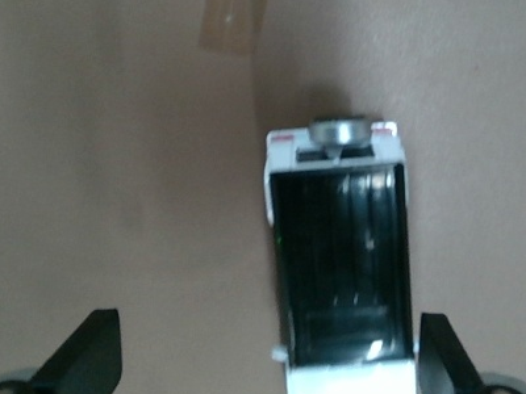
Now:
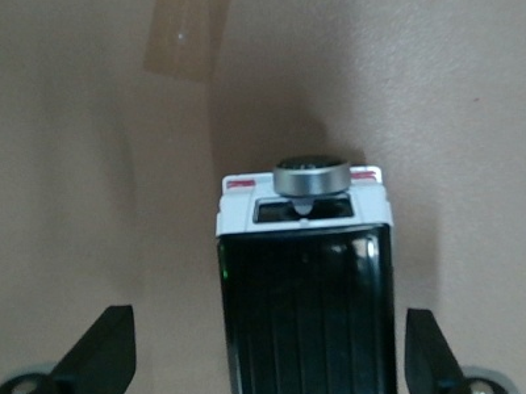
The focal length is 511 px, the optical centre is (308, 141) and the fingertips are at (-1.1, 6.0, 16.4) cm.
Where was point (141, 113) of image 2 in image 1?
[196, 83]
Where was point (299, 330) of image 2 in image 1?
[332, 248]
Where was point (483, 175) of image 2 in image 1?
[482, 131]
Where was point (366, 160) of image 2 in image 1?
[384, 118]
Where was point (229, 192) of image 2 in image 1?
[273, 144]
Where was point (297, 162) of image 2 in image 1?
[328, 117]
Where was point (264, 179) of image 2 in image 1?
[301, 133]
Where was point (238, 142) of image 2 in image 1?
[277, 105]
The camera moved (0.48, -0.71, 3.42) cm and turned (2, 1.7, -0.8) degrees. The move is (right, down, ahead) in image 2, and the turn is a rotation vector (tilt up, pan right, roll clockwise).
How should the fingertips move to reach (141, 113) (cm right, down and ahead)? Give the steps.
In image 1: (196, 83)
Lens distortion: small
With the camera's turn undone = (196, 83) rotated by (-2, -1.7, 0.8) degrees = (181, 99)
Shift in x = 181 - 141 = 40 px
Pixels from centre = 181 - 308 = -127 px
Depth = (focal length * move right - pixels from centre * move ahead) / shift = (511 * 0.48 - (-127) * 3.42) / 40 = (245.28 - (-434.34)) / 40 = 679.62 / 40 = 17.0 cm
Right of the camera = (x - centre x) * depth / focal length = (141 - 308) * 17.0 / 511 = -5.6 cm
Down from the camera = (y - centre y) * depth / focal length = (113 - 141) * 17.0 / 511 = -0.9 cm
From the fingertips = (right, down, depth) - fingertips = (-5.6, -0.9, 17.0) - (-1.1, 6.0, 16.4) = (-4.5, -6.9, 0.6) cm
Between the fingers? no
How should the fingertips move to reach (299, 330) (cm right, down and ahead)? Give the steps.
In image 1: (332, 248)
Lens distortion: small
With the camera's turn undone = (332, 248) rotated by (-2, -1.7, 0.8) degrees = (315, 267)
Shift in y = 267 - 330 = -63 px
Pixels from centre = 267 - 141 = 126 px
Depth = (focal length * move down - pixels from centre * move ahead) / shift = (511 * (-0.71) - 126 * 3.42) / (-63) = (-362.81 - 430.92) / (-63) = -793.73 / (-63) = 12.6 cm
Right of the camera = (x - centre x) * depth / focal length = (299 - 308) * 12.6 / 511 = -0.2 cm
Down from the camera = (y - centre y) * depth / focal length = (330 - 141) * 12.6 / 511 = 4.7 cm
From the fingertips = (right, down, depth) - fingertips = (-0.2, 4.7, 12.6) - (-1.1, 6.0, 16.4) = (0.9, -1.3, -3.8) cm
Between the fingers? maybe
